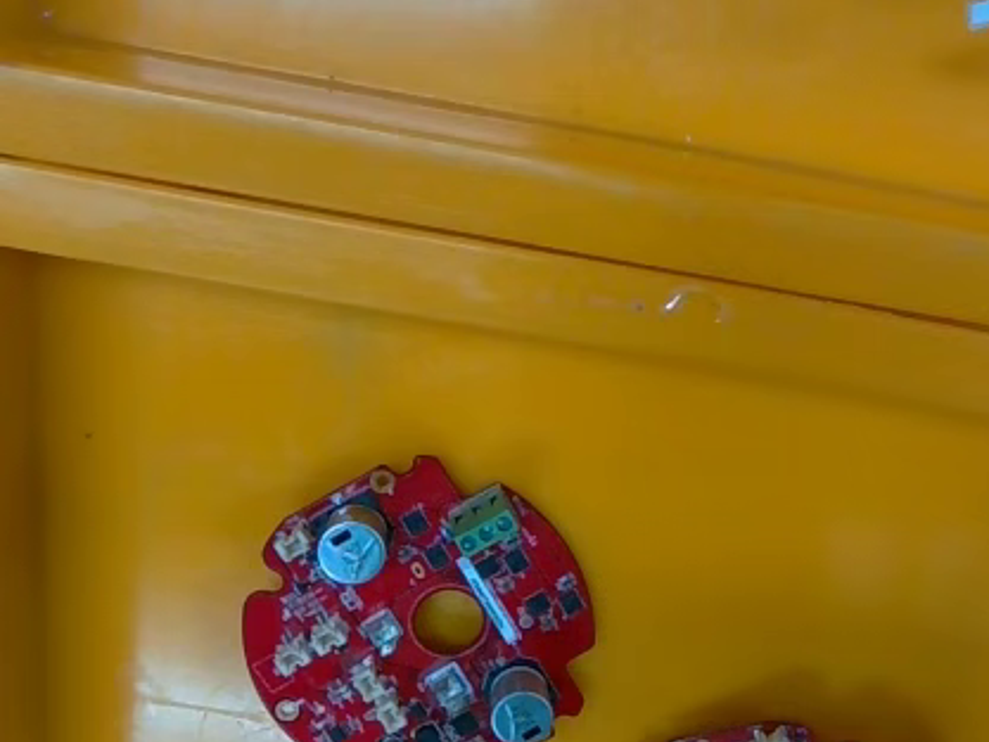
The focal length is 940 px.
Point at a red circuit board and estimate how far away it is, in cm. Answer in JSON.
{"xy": [321, 664], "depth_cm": 24.7}
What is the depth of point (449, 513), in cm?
23.8
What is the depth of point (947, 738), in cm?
26.7
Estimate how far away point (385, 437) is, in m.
0.24
